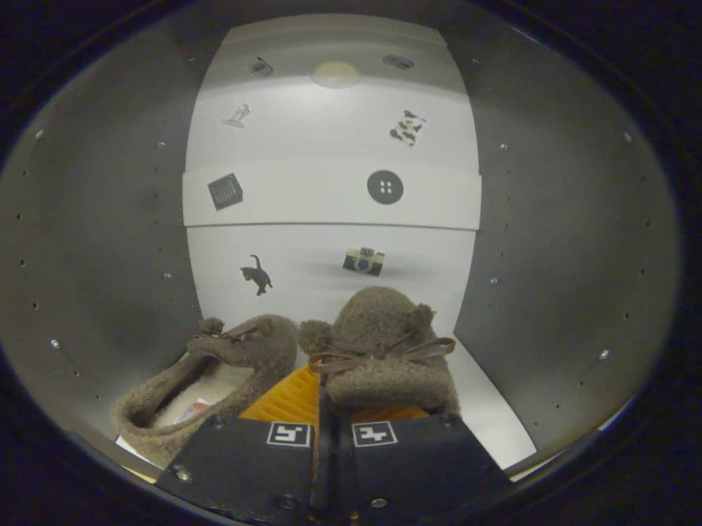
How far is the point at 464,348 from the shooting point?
27.0cm

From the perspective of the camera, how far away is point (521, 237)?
0.606 ft

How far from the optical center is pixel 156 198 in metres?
0.173

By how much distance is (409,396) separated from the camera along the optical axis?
9.0cm

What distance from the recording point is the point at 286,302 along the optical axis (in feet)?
0.897

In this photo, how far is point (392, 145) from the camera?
0.744 ft

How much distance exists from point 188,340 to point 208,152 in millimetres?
262

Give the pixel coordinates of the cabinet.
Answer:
[95,241]

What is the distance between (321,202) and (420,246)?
0.399 feet

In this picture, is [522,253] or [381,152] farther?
[381,152]

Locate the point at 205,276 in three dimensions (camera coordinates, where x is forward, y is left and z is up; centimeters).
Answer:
(25.7, 17.9, -1.8)

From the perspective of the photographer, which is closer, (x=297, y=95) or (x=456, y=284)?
(x=297, y=95)

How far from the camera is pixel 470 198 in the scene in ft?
0.811

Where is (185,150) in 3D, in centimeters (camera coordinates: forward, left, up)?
(20.3, 19.1, 15.9)

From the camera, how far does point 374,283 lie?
274 mm

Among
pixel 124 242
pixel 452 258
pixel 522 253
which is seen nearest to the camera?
pixel 124 242

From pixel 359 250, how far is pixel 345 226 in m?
0.035

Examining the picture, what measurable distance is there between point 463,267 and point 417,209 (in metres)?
0.103
